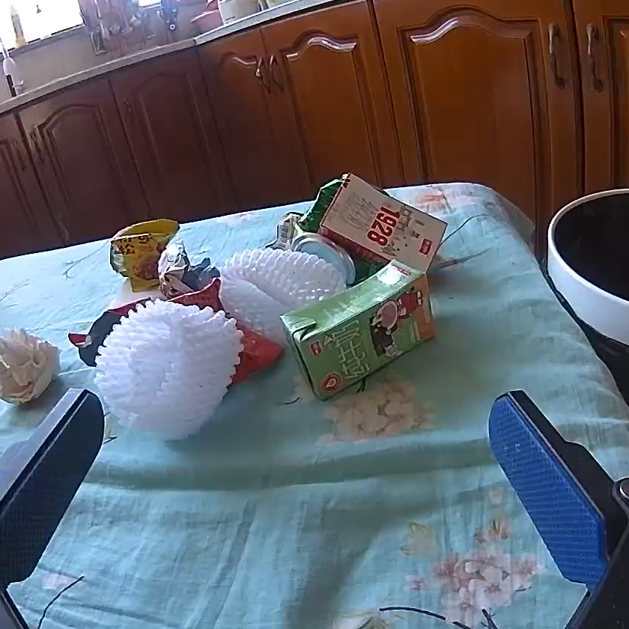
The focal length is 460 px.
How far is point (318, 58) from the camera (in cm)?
112.0
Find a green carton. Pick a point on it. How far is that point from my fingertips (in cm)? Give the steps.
Where the fingertips would meet: at (298, 385), depth ≈ 12.9 cm
Green carton: at (357, 331), depth ≈ 25.3 cm
Forward = object depth - fingertip depth = 25.3 - 12.9 = 12.4 cm
Right of the fingertips ≈ 3.4 cm
Down from the fingertips ≈ 0.4 cm
Straight-line distance = √(forward² + right² + down²) = √(12.4² + 3.4² + 0.4²) = 12.9 cm
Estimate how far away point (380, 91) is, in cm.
101.4
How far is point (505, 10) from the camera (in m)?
0.669
